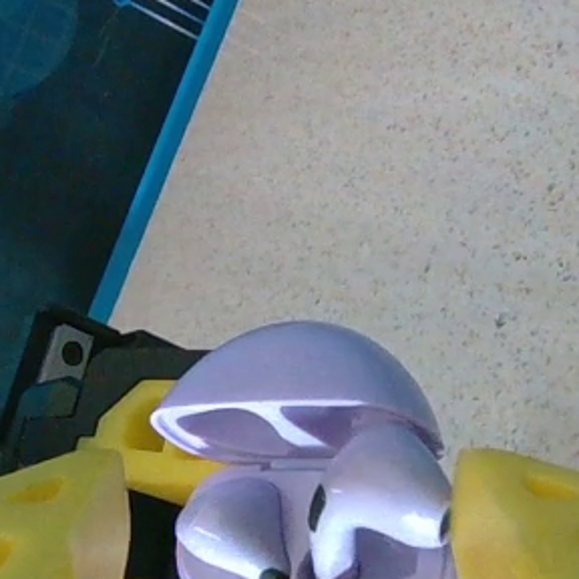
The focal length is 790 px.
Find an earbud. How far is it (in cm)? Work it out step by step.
Position in the image: (230, 523)
Opposite edges: (191, 497), (286, 549)
Apparent size = √((286 - 191)² + (549 - 497)²) = 108 px
Physical size ≈ 1.6 cm
Depth = focal length · physical size / apparent size = 790 · 1.6 / 108 = 11.7 cm
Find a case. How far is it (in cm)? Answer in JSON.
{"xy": [280, 397], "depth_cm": 10.9}
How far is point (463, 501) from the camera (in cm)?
8.7
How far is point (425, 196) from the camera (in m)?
0.47
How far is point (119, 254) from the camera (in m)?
0.84
